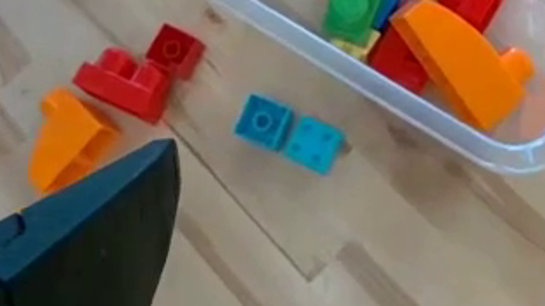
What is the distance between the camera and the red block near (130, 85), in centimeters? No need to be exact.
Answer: Approx. 41 centimeters
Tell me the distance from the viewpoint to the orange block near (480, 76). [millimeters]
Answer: Approx. 366 millimeters
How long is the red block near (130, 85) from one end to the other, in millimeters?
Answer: Approx. 65 millimeters
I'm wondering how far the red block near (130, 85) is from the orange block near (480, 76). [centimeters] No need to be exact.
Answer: Approx. 25 centimeters
